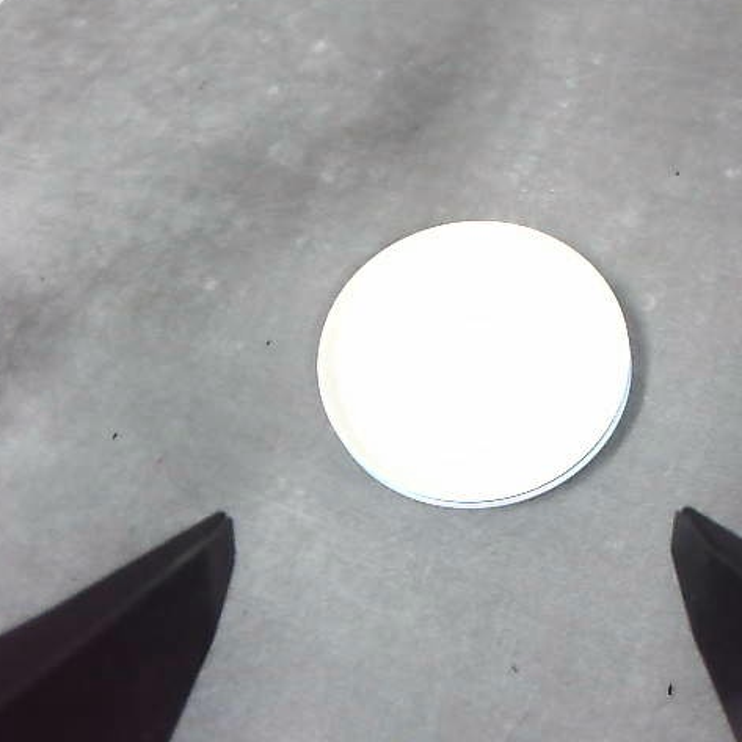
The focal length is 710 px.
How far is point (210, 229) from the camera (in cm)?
58.3
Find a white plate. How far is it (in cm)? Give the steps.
Position in the image: (477, 364)
Opposite edges: (319, 363), (629, 363)
Span in the image = 629 − 319 = 310 px
True span ≈ 21.0 cm
Distance from the camera = focal length × true span ÷ span in the image = 710 × 21.0 ÷ 310 = 48.1 cm
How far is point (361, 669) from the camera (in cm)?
39.6
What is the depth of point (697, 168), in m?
0.553
